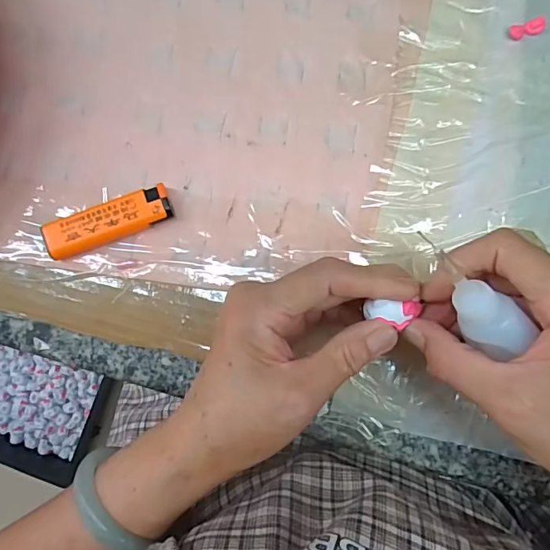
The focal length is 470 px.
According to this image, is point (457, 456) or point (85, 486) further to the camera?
point (457, 456)

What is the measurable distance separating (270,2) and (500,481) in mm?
346

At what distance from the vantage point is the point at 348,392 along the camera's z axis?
29.1 cm

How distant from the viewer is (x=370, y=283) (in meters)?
0.214

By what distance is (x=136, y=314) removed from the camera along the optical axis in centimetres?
29.5

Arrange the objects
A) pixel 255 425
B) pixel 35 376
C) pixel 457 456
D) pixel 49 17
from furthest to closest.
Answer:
pixel 35 376
pixel 49 17
pixel 457 456
pixel 255 425

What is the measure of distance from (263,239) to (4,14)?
242mm

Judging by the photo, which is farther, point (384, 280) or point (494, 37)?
point (494, 37)

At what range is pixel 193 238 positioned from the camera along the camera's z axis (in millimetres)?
299

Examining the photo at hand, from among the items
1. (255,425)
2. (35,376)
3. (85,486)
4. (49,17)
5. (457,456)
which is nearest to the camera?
(255,425)

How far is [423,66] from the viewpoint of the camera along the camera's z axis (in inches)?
12.09

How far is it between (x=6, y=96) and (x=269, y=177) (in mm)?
186

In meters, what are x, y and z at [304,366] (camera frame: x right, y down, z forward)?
(0.014, 0.042, 0.213)

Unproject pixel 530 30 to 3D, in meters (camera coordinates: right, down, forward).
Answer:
(0.169, -0.162, 0.309)

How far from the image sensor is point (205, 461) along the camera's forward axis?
0.712ft

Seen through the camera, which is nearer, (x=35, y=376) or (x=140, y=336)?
(x=140, y=336)

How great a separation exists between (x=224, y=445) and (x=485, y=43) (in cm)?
29.9

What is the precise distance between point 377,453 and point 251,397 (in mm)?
128

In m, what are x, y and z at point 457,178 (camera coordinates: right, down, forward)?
(0.116, -0.062, 0.299)

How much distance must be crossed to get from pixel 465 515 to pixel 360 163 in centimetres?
22.4

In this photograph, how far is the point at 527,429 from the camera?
0.621 ft

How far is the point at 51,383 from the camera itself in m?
0.974

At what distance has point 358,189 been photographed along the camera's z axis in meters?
0.301
